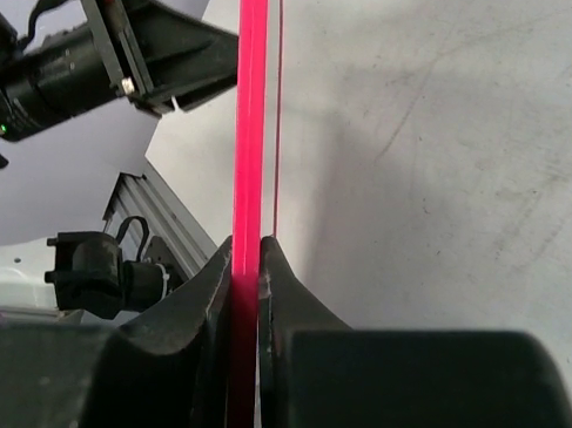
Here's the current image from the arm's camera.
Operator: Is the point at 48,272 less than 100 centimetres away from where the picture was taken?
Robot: yes
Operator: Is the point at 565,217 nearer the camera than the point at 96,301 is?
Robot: yes
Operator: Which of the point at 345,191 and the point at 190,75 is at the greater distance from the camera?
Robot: the point at 345,191
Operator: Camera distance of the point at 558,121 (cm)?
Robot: around 27.5 centimetres
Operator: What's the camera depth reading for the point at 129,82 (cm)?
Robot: around 29.3 centimetres
